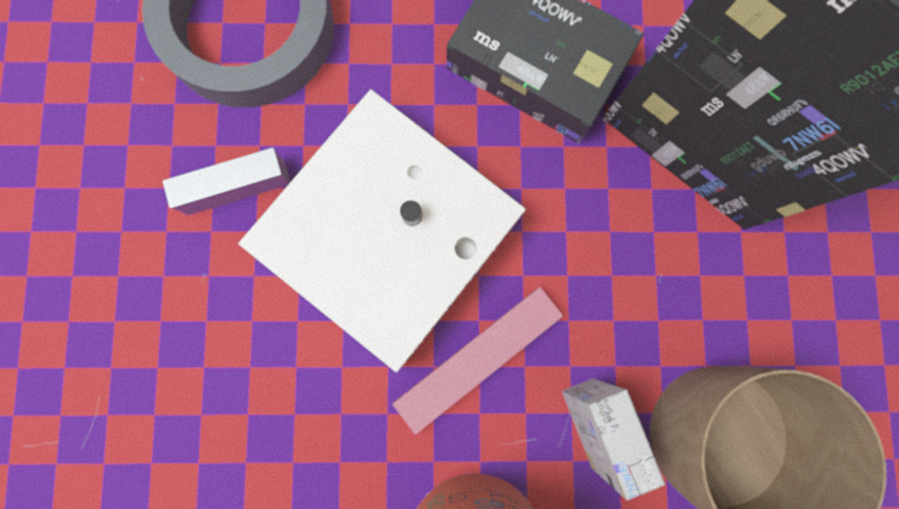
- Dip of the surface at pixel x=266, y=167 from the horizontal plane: 0°
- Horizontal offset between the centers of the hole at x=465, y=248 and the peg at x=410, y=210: 33 millimetres
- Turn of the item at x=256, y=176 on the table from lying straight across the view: 18°
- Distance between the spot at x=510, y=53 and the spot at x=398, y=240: 124 millimetres
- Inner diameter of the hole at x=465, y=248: 12 millimetres
